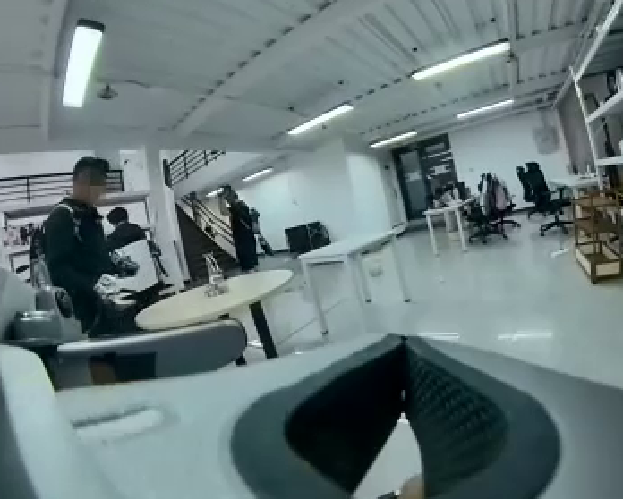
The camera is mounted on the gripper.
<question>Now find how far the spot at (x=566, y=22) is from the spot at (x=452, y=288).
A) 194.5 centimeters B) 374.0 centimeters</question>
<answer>B)</answer>
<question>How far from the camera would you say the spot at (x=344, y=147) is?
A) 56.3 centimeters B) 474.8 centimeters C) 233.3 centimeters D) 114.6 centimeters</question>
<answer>B)</answer>
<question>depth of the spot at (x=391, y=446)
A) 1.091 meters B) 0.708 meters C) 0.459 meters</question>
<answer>A)</answer>
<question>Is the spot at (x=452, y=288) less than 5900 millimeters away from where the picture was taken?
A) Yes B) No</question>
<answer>A)</answer>
